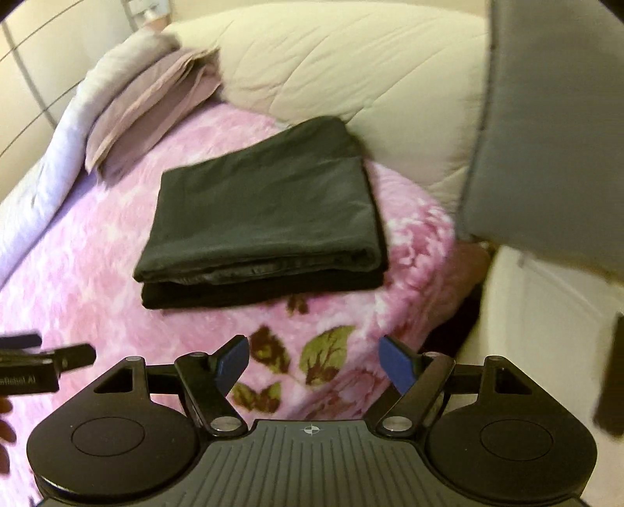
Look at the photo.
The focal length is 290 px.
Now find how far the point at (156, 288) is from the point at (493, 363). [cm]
Somewhere around 39.4 cm.

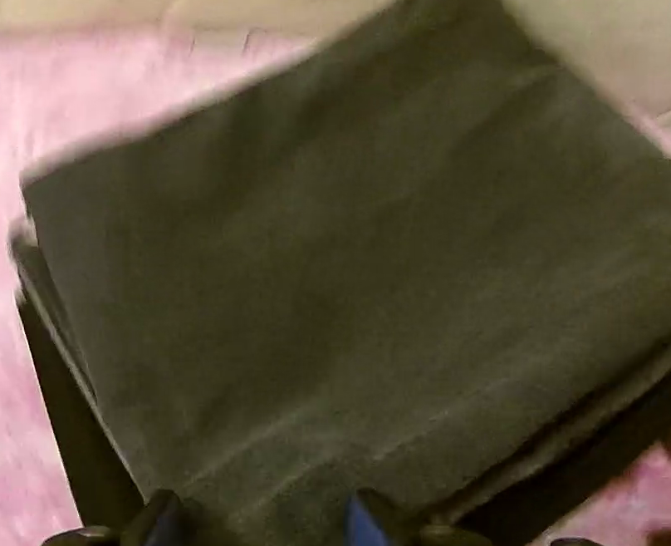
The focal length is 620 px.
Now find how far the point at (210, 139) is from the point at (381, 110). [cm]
Somewhere around 8.4 cm.

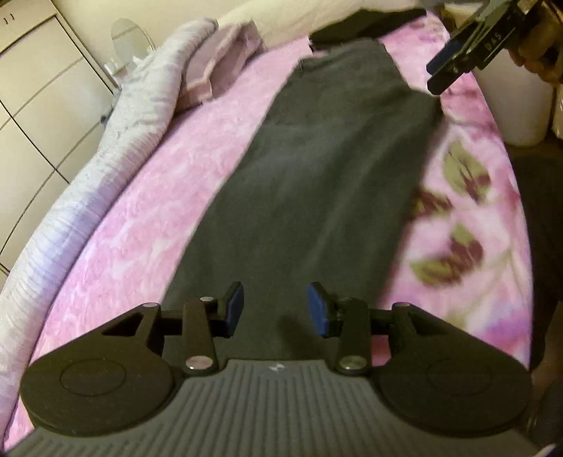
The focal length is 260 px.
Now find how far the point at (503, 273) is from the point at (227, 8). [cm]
Somewhere around 156.7 cm.

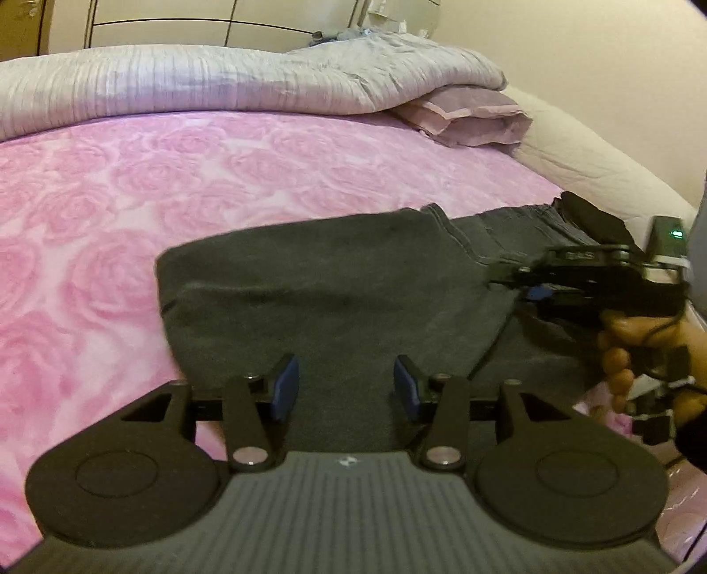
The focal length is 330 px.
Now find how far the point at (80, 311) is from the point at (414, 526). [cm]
Somewhere around 23.8 cm.

